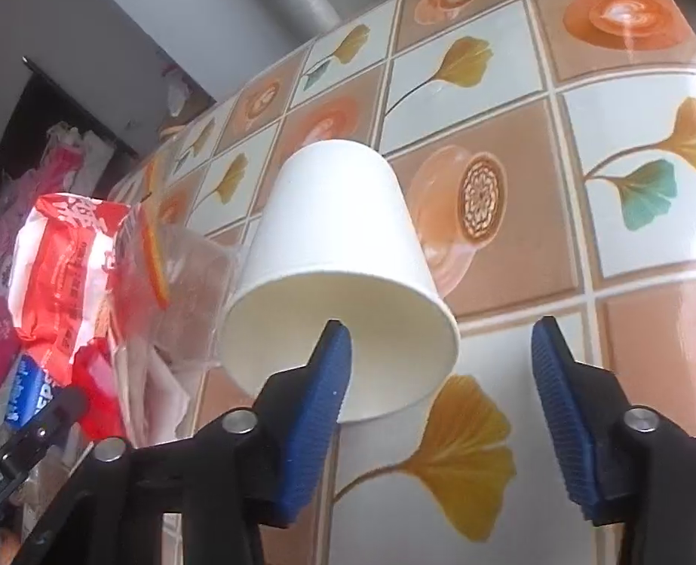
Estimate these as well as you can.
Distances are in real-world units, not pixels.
direct distance the point at (525, 224)–the point at (475, 163)	4.2 cm
nearest to cam (the point at (635, 429)|the point at (291, 85))	the point at (635, 429)
farther of the point at (522, 120) and the point at (297, 419)	the point at (522, 120)
